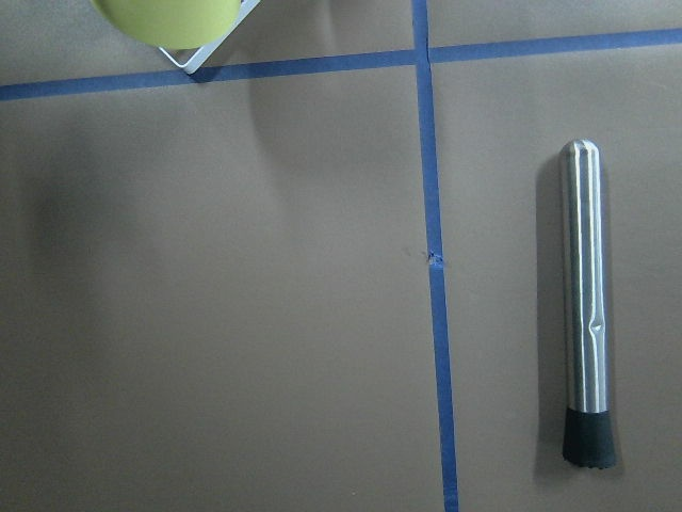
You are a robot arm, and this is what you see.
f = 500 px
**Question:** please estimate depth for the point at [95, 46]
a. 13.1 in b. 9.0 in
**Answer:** a

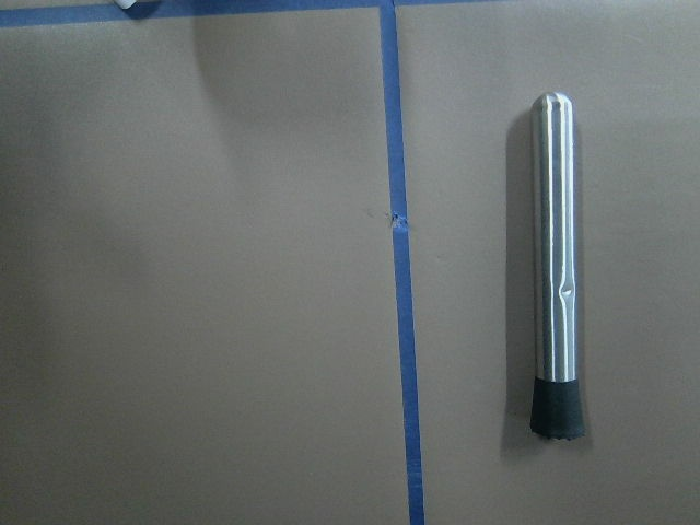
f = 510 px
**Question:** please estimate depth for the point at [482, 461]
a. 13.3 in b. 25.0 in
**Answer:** a

